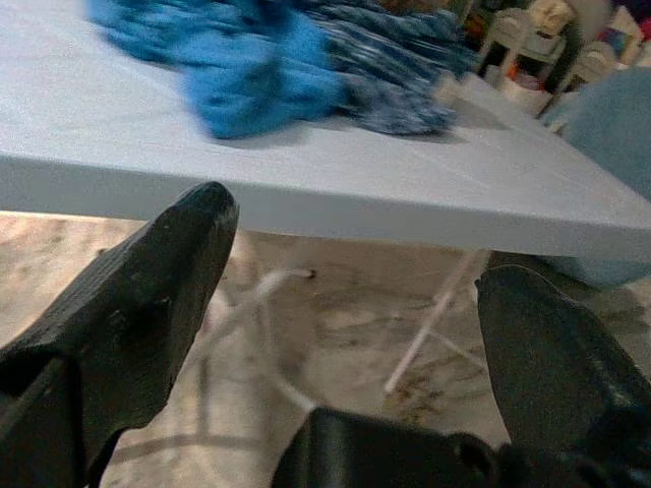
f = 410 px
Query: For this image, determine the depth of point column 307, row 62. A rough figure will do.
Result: ~325 mm
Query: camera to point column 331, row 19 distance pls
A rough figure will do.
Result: ~352 mm
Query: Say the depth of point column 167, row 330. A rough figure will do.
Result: ~62 mm
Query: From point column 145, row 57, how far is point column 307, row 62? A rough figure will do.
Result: ~130 mm
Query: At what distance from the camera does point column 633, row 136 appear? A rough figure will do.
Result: ~880 mm
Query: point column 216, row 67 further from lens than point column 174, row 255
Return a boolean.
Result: true
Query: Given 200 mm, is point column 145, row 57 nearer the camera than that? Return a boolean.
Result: false
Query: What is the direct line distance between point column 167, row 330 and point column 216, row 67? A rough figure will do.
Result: ~247 mm
